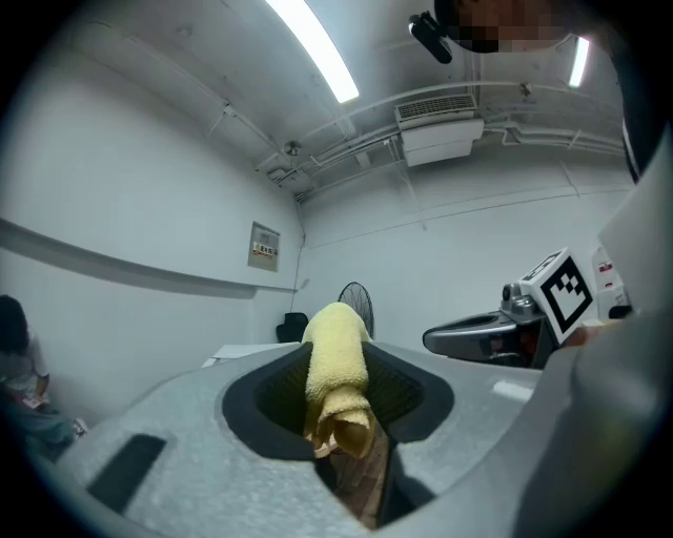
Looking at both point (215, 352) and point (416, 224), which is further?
point (416, 224)

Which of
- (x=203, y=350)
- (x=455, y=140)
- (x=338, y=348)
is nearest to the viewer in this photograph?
(x=338, y=348)

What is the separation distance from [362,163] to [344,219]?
2.915 ft

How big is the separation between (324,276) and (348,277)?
36.5cm

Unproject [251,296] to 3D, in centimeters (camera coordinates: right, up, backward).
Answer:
(-99.3, -36.7, -170.6)

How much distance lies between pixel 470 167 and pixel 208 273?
10.643 feet

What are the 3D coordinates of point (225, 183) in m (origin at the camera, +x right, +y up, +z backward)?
(-1.205, 0.892, -1.398)

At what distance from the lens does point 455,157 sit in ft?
4.907

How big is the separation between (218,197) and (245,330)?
1.457 metres

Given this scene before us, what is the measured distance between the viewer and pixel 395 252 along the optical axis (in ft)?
5.981

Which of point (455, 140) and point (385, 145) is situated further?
point (385, 145)

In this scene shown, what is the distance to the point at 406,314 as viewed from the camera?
1623 millimetres

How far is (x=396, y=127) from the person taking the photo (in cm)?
146.7

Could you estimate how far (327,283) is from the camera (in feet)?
7.058

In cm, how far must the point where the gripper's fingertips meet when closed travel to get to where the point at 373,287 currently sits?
181.0

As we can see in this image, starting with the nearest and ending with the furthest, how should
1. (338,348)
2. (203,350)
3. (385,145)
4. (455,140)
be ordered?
(338,348), (203,350), (455,140), (385,145)

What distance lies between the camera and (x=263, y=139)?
4.560 feet

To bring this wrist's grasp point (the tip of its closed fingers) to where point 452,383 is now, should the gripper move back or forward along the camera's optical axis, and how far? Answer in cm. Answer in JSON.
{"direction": "back", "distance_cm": 6.3}

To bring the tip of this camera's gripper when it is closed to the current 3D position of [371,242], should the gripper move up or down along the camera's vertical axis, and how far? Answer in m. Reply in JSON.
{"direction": "up", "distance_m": 0.353}

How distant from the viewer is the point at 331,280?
213.1cm

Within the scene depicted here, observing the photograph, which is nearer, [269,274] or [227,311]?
[227,311]

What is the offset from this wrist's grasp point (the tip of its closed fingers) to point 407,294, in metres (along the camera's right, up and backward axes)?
(0.776, -0.273, -1.555)

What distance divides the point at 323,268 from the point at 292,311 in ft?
2.530

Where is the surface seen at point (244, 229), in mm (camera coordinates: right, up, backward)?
(-1025, 400, -1594)

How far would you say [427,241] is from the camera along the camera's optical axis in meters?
1.678

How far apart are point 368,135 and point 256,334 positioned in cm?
269.0

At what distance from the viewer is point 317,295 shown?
2175 millimetres
